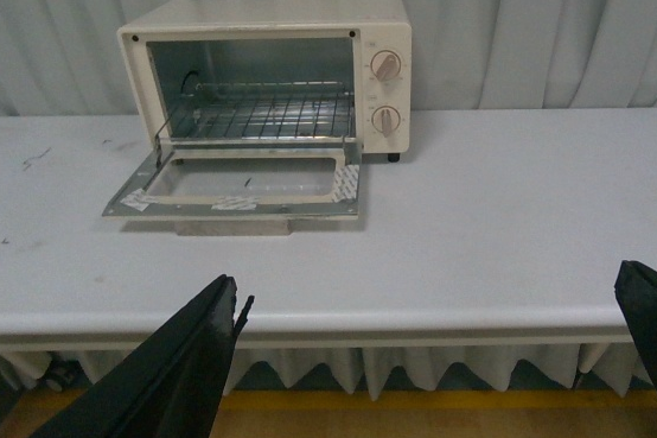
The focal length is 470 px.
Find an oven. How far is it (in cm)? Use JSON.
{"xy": [265, 94], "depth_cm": 75.8}
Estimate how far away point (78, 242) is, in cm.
52.2
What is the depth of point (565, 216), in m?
0.571
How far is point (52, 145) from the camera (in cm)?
74.7
